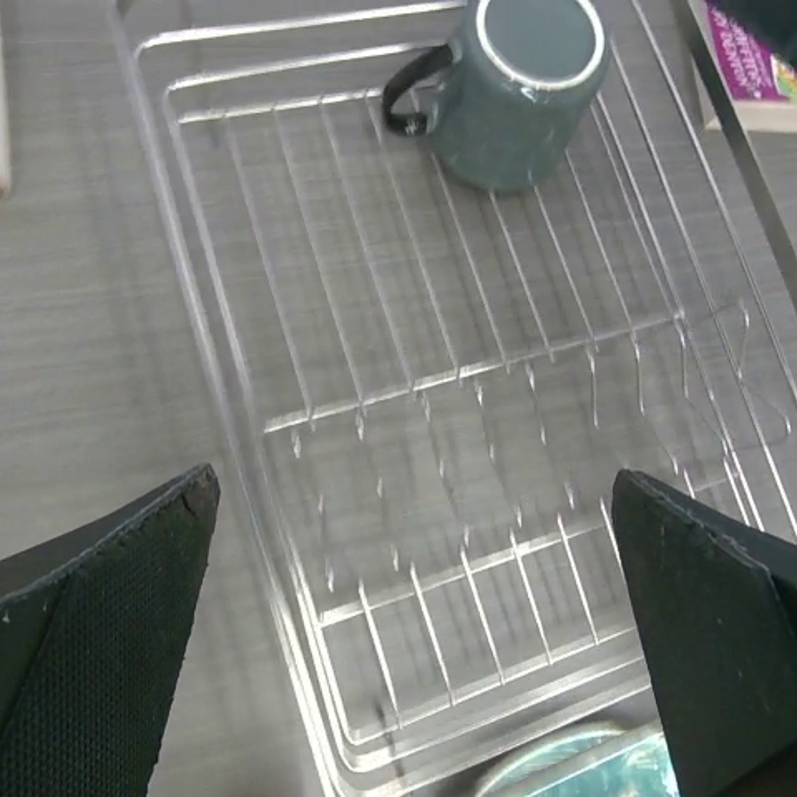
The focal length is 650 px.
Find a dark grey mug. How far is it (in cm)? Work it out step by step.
Location: (522, 70)
Endpoints: (452, 40), (576, 126)
Size in the image = √((576 − 452)² + (126 − 40)²) = 151 px
True size ≈ 8.1 cm
Depth = focal length × true size / size in the image = 650 × 8.1 / 151 = 34.9 cm
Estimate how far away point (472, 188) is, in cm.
44.0
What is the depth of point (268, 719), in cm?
35.1
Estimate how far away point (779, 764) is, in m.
0.08
